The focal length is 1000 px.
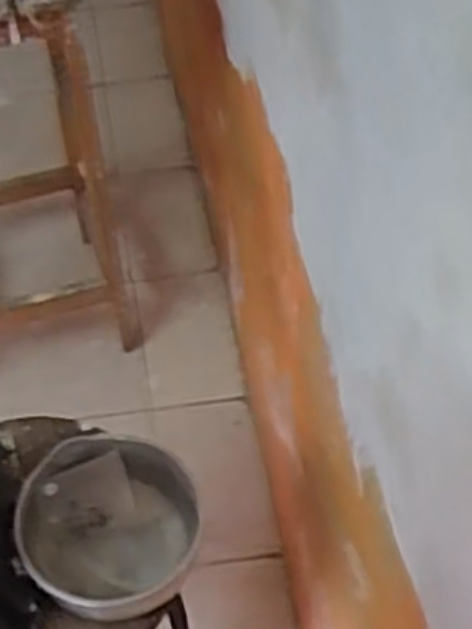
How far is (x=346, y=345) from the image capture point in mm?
989

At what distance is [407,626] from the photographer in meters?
0.873

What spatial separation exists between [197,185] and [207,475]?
63.2 cm

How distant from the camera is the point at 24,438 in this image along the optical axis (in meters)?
1.166

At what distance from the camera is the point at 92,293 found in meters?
1.809

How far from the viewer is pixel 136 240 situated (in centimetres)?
204.3

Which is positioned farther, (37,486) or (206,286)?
(206,286)

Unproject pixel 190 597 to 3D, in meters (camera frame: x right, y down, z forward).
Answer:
(-0.069, 0.430, 1.491)

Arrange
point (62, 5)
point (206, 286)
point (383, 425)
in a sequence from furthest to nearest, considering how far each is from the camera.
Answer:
point (206, 286) > point (62, 5) > point (383, 425)

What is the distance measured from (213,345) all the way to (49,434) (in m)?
0.743

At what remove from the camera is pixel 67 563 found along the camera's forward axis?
100.1 centimetres

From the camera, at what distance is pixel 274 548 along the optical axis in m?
1.577

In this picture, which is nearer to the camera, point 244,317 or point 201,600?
point 201,600

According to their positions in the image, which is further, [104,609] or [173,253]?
[173,253]

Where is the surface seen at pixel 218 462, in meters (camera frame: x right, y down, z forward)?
(-0.030, 0.251, 1.684)

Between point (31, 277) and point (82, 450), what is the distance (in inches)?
47.64

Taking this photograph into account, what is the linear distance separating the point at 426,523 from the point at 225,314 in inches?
45.72

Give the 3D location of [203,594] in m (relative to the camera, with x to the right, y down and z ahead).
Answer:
(-0.049, 0.425, 1.492)

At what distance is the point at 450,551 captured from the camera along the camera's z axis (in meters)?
0.742

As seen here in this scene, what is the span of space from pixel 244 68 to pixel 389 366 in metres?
0.829

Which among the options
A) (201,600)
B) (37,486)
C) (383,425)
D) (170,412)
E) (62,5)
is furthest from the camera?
(170,412)

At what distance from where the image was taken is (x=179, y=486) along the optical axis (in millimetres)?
1059

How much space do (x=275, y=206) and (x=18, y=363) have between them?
0.637 m
